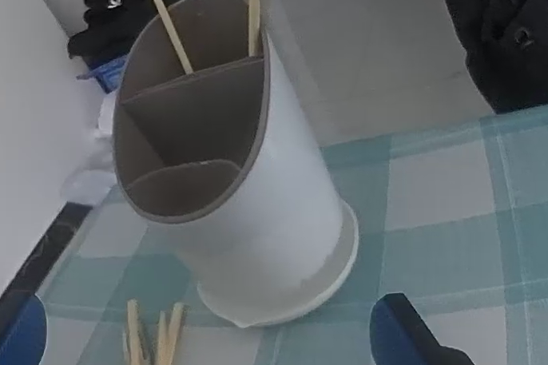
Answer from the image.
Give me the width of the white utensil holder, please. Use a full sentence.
Side to side, the width of the white utensil holder is about 11cm.
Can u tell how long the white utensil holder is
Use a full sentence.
Along its longest axis, the white utensil holder measures 20cm.
